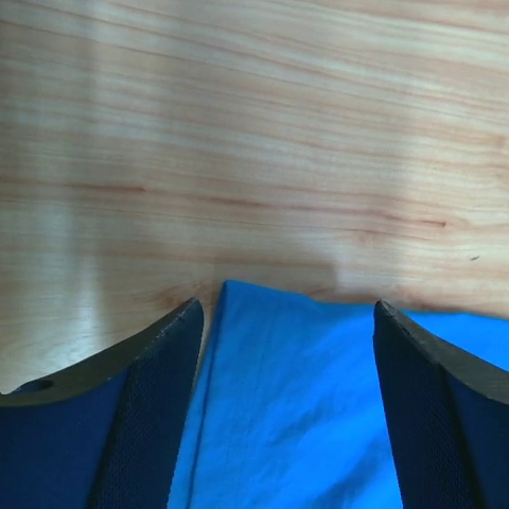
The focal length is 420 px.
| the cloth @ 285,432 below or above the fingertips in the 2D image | below |
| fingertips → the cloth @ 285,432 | 5.9 cm |
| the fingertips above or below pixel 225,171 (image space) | below |
